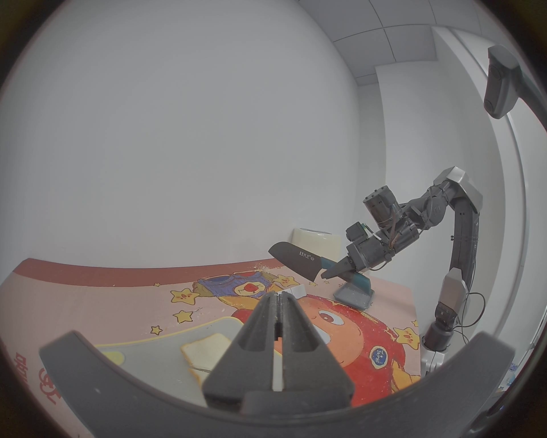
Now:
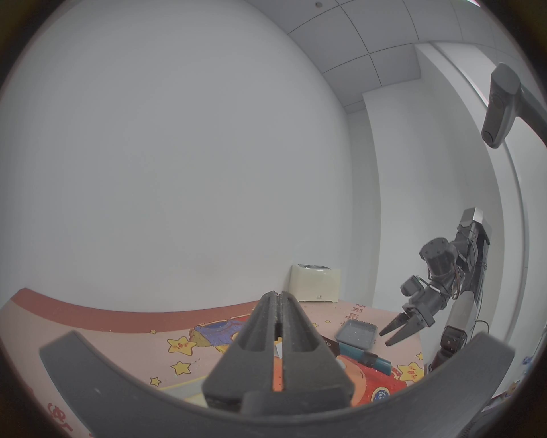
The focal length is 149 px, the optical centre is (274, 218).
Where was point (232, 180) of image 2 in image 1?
[238, 139]
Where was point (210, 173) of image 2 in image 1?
[216, 130]
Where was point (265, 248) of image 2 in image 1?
[268, 208]
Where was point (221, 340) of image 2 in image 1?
[224, 292]
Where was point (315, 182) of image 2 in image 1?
[320, 149]
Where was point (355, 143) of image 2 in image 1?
[364, 116]
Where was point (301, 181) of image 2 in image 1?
[307, 146]
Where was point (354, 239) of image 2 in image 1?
[355, 212]
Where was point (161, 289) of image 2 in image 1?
[165, 243]
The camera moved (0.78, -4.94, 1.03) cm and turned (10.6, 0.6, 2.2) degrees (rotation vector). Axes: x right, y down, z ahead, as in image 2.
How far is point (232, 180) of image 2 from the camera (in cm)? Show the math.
In image 1: (238, 139)
Lens distortion: too large to triangulate
Depth by eye ≈ 53.0 cm
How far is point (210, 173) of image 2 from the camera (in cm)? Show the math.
In image 1: (216, 130)
Lens distortion: too large to triangulate
Depth by eye ≈ 46.9 cm
